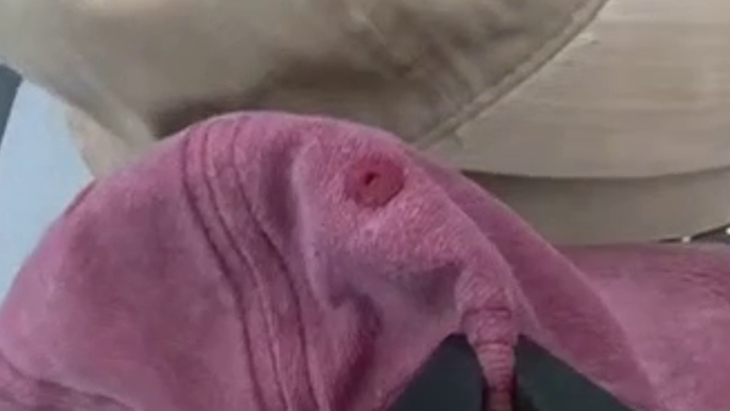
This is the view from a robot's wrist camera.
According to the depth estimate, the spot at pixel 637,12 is 16.7 centimeters from the camera.
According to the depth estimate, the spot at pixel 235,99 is 14.7 centimeters from the camera.
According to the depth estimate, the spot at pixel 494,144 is 17.6 centimeters from the camera.
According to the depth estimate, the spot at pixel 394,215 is 11.9 centimeters from the camera.
